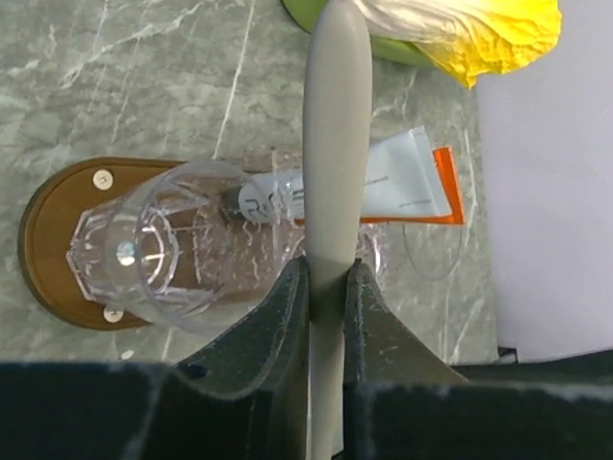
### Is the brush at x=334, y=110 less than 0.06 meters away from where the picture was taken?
nope

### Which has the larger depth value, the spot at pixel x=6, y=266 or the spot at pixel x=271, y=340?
the spot at pixel x=6, y=266

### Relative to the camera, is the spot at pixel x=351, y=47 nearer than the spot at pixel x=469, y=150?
yep

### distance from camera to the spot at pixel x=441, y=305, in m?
0.627 meters

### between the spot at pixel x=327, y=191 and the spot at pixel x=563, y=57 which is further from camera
the spot at pixel x=563, y=57

